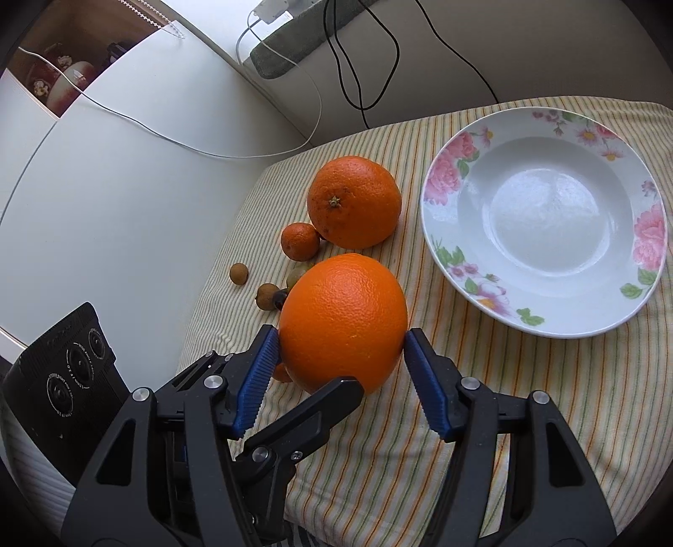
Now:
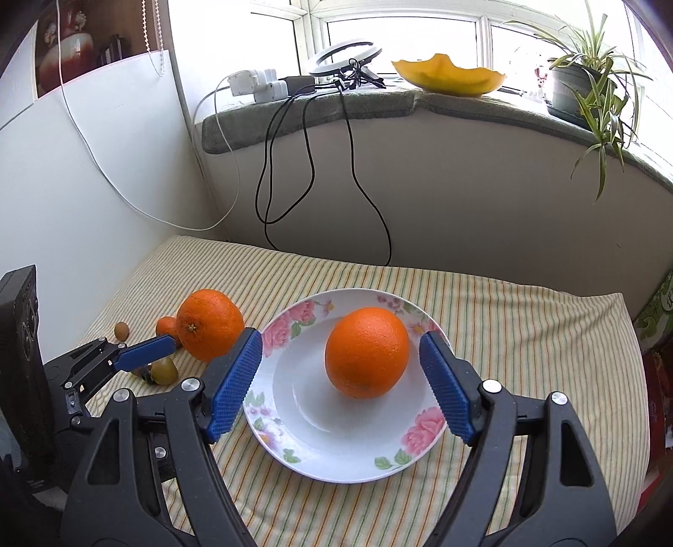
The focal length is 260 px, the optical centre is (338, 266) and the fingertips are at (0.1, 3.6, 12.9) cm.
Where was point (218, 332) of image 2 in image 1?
[371, 193]
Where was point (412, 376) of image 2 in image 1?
[603, 185]
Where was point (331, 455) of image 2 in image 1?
[570, 300]
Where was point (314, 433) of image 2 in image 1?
[540, 281]
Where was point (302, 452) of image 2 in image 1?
[538, 308]
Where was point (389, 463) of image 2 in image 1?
[637, 289]
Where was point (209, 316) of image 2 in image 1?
[353, 178]
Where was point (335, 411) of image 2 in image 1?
[546, 248]
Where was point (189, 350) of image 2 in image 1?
[335, 240]
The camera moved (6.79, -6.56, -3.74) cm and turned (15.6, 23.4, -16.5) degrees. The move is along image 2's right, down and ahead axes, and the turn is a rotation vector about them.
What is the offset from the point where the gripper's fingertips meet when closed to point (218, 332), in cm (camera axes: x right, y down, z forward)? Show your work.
Same point in image 1: (371, 193)
Lens distortion: too large to triangulate
Depth ≈ 21.6 cm
Right of the camera ≈ -11.1 cm
Down from the camera ≈ 6.1 cm
From the fingertips = (right, down, depth) - fingertips = (-11.1, 6.1, 21.6) - (0.1, 3.6, 12.9) = (-11.2, 2.5, 8.7) cm
Between the fingers? no
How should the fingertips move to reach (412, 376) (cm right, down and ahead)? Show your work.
Same point in image 1: (603, 185)
Lens distortion: too large to triangulate
Depth ≈ 20.1 cm
Right of the camera ≈ 6.3 cm
Down from the camera ≈ 9.4 cm
From the fingertips = (right, down, depth) - fingertips = (6.3, 9.4, 20.1) - (0.1, 3.6, 12.9) = (6.2, 5.8, 7.2) cm
Between the fingers? no
